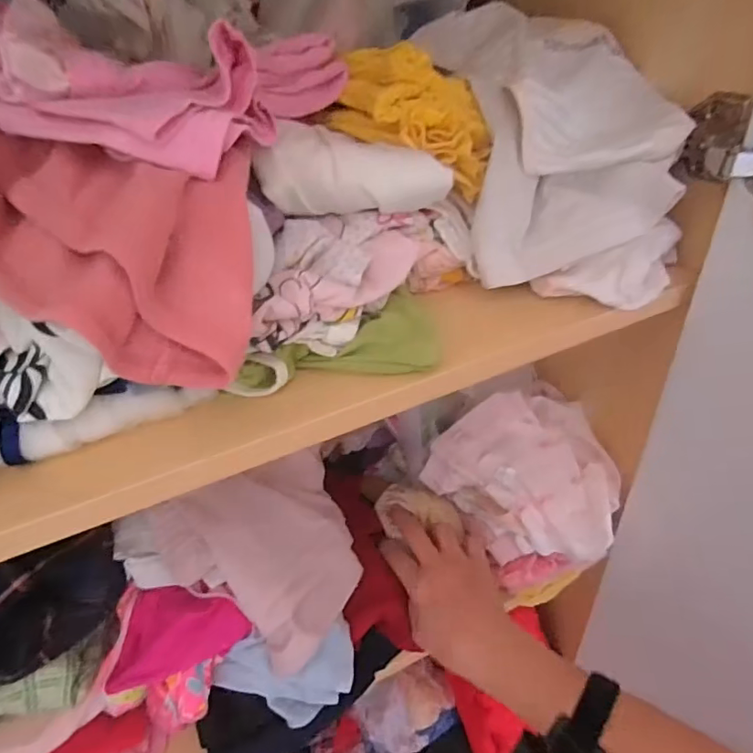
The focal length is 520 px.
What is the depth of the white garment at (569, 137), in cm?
36.6
